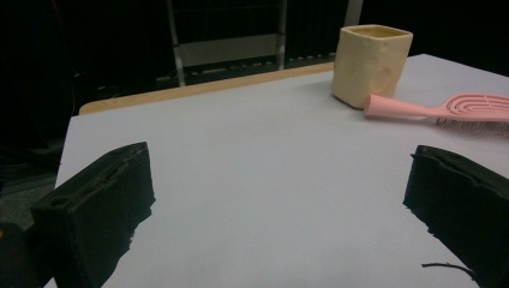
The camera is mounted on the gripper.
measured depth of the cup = 35.5 cm
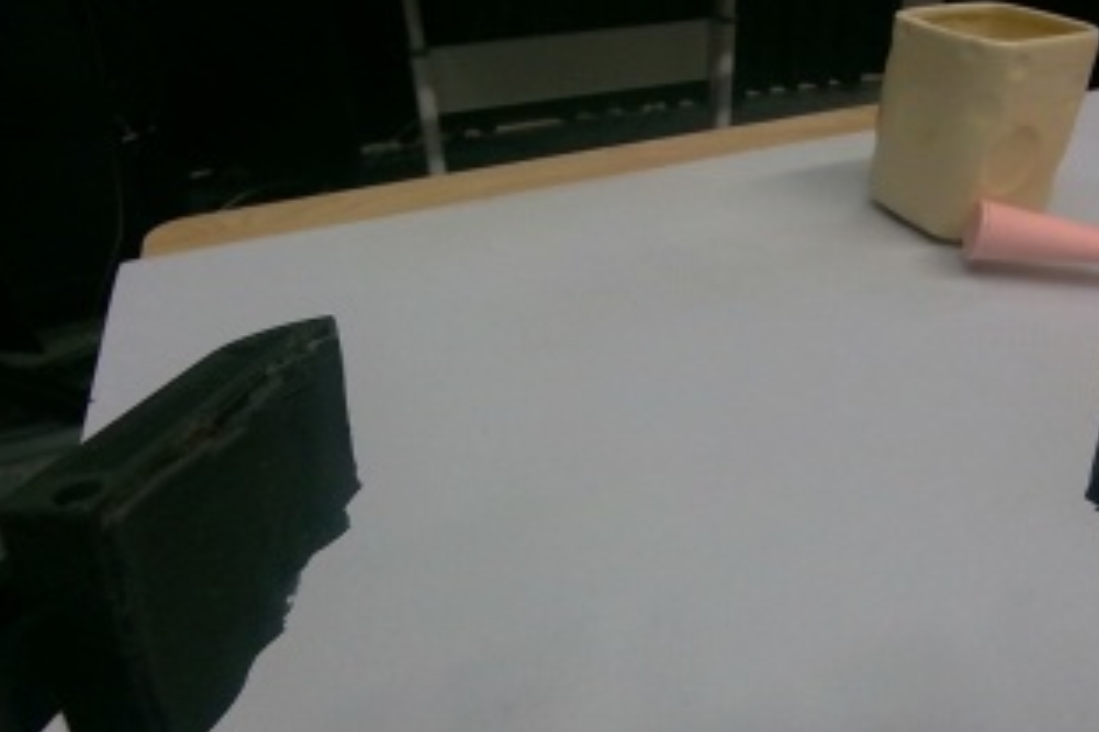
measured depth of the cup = 36.6 cm
